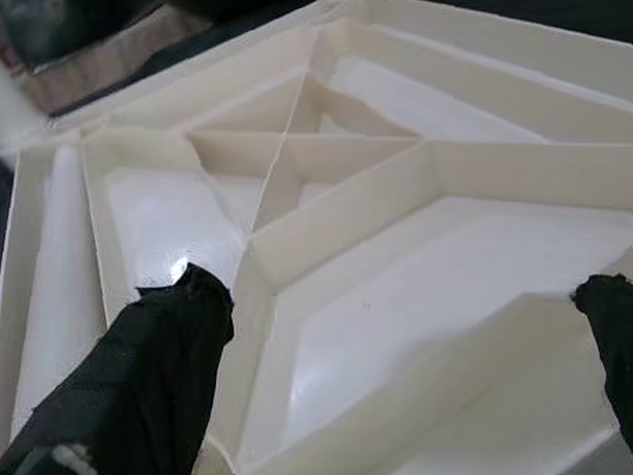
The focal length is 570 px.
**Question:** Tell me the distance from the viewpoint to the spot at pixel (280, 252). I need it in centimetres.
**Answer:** 24.3 cm

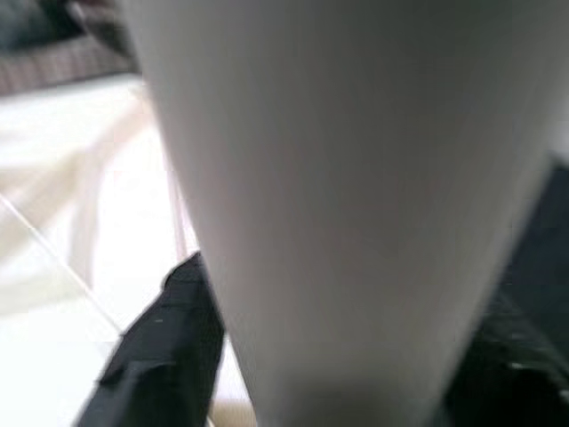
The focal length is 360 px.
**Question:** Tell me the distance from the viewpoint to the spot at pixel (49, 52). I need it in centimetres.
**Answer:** 81.9 cm

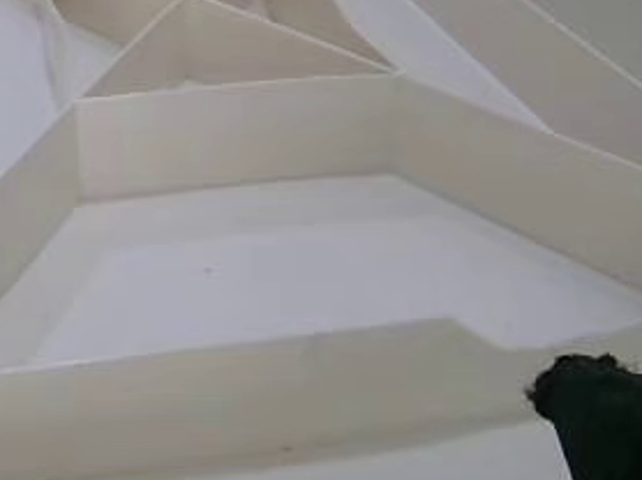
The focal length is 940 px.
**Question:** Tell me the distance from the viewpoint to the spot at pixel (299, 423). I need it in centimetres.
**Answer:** 17.7 cm

